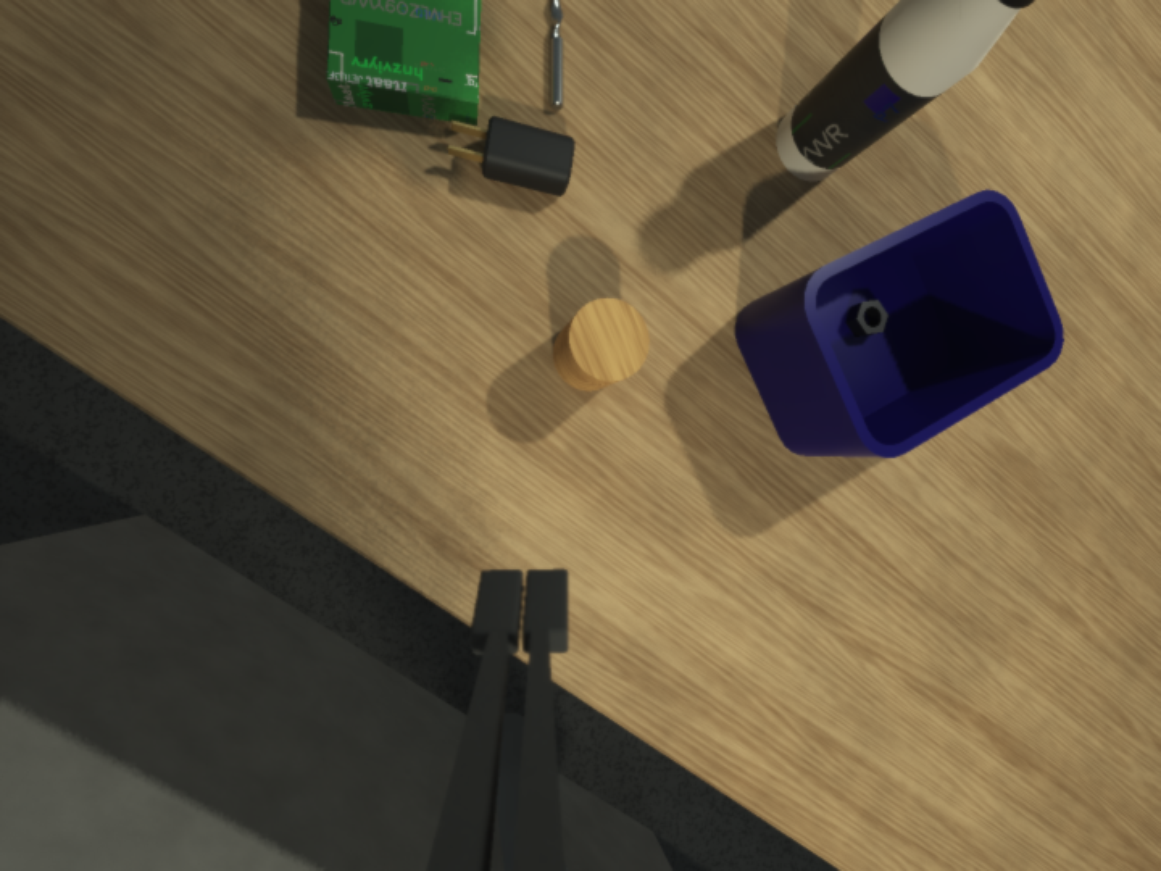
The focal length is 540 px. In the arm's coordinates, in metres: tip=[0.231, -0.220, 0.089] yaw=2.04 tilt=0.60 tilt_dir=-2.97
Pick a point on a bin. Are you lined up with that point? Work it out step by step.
Bin: at (927, 345)
Spot straight below the gripper: (487, 508)
Gap right in the picture: about 0.277 m
Gap up in the picture: about 0.095 m
Picture right, in the arm's axes = (cos(yaw), sin(yaw)) = (cos(2.04), sin(2.04)) = (-0.452, 0.892)
Picture up, in the arm's axes = (-sin(yaw), cos(yaw)) = (-0.892, -0.452)
Move = gap right * picture right + gap up * picture up = 0.277 * (-0.452, 0.892) + 0.095 * (-0.892, -0.452) = (-0.210, 0.204) m
Target = tip + move = (0.231, -0.220) + (-0.210, 0.204) = (0.021, -0.016) m
Length of the move = sqrt((-0.210)^2 + 0.204^2) = 0.293 m
Lined up (within 0.02 m)? 0.293 >= 0.02, so no
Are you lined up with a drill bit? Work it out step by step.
Drill bit: at (557, 58)
Spot straight below the gripper: (487, 508)
Gap right in the picture: about 0.037 m
Gap up in the picture: about 0.240 m
Picture right, in the arm's axes = (cos(yaw), sin(yaw)) = (cos(2.04), sin(2.04)) = (-0.452, 0.892)
Picture up, in the arm's axes = (-sin(yaw), cos(yaw)) = (-0.892, -0.452)
Move = gap right * picture right + gap up * picture up = 0.037 * (-0.452, 0.892) + 0.240 * (-0.892, -0.452) = (-0.231, -0.075) m
Target = tip + move = (0.231, -0.220) + (-0.231, -0.075) = (0.000, -0.295) m
Length of the move = sqrt((-0.231)^2 + (-0.075)^2) = 0.243 m
Lined up (within 0.02 m)? 0.243 >= 0.02, so no
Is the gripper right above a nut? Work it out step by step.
Nut: at (873, 315)
Spot straight below the gripper: (487, 508)
Gap right in the picture: about 0.233 m
Gap up in the picture: about 0.112 m
Picture right, in the arm's axes = (cos(yaw), sin(yaw)) = (cos(2.04), sin(2.04)) = (-0.452, 0.892)
Picture up, in the arm's axes = (-sin(yaw), cos(yaw)) = (-0.892, -0.452)
Move = gap right * picture right + gap up * picture up = 0.233 * (-0.452, 0.892) + 0.112 * (-0.892, -0.452) = (-0.205, 0.157) m
Target = tip + move = (0.231, -0.220) + (-0.205, 0.157) = (0.026, -0.063) m
Length of the move = sqrt((-0.205)^2 + 0.157^2) = 0.258 m
Lined up (within 0.02 m)? 0.258 >= 0.02, so no
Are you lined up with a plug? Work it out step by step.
Plug: at (521, 155)
Spot straight below the gripper: (487, 508)
Gap right in the picture: about 0.015 m
Gap up in the picture: about 0.176 m
Picture right, in the arm's axes = (cos(yaw), sin(yaw)) = (cos(2.04), sin(2.04)) = (-0.452, 0.892)
Picture up, in the arm's axes = (-sin(yaw), cos(yaw)) = (-0.892, -0.452)
Move = gap right * picture right + gap up * picture up = 0.015 * (-0.452, 0.892) + 0.176 * (-0.892, -0.452) = (-0.164, -0.066) m
Target = tip + move = (0.231, -0.220) + (-0.164, -0.066) = (0.067, -0.286) m
Length of the move = sqrt((-0.164)^2 + (-0.066)^2) = 0.177 m
Lined up (within 0.02 m)? 0.177 >= 0.02, so no
